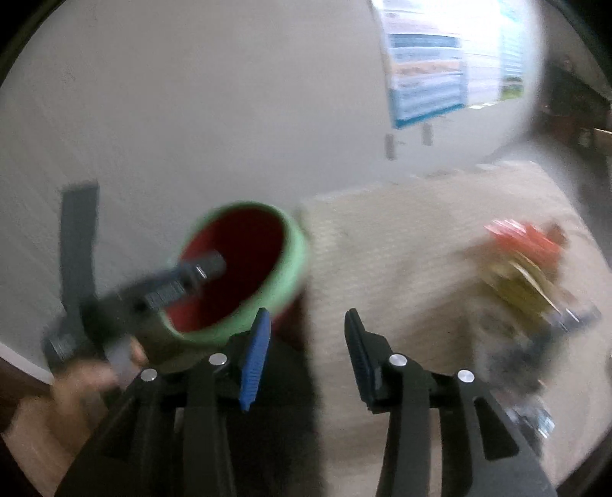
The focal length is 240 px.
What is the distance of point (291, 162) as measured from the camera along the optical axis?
20.37 inches

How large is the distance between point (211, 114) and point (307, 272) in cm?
34.8

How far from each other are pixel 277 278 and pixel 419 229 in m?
0.198

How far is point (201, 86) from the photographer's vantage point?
31.2cm

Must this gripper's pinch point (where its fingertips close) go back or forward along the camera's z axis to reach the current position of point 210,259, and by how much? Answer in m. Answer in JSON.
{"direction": "forward", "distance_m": 0.069}

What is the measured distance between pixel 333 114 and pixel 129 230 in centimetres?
54.2

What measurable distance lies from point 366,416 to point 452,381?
0.541 feet

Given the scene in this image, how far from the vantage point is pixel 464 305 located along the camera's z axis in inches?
8.63

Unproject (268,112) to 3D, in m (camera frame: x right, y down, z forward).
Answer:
(-0.077, -0.297, 0.409)

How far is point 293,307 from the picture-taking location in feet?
0.944

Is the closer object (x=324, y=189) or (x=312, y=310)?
(x=312, y=310)

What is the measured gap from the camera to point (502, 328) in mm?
158

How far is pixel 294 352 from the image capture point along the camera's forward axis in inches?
9.39

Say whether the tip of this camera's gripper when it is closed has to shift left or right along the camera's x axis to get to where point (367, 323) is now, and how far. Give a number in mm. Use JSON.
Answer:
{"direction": "right", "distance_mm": 65}

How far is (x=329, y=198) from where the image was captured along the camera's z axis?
37.3 centimetres

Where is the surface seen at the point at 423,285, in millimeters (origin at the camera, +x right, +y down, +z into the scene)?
(136, 31, 249)

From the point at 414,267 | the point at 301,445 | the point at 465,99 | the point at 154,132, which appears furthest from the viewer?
the point at 465,99

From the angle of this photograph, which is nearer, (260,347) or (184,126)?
(260,347)

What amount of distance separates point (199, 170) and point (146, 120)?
0.528 ft

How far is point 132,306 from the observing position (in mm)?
106

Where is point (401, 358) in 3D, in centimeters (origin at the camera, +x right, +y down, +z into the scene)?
(3.5, 3.7, 7.6)

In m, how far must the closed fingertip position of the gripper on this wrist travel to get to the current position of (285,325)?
0.160

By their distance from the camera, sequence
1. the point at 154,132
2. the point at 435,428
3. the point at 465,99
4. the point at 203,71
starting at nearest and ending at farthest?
the point at 435,428 < the point at 203,71 < the point at 154,132 < the point at 465,99

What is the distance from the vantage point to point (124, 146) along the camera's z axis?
31.0 cm

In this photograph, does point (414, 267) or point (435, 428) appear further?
point (414, 267)

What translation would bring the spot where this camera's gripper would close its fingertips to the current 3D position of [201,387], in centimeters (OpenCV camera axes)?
(-3.5, 0.5, -6.7)

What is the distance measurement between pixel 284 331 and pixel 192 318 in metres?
0.198
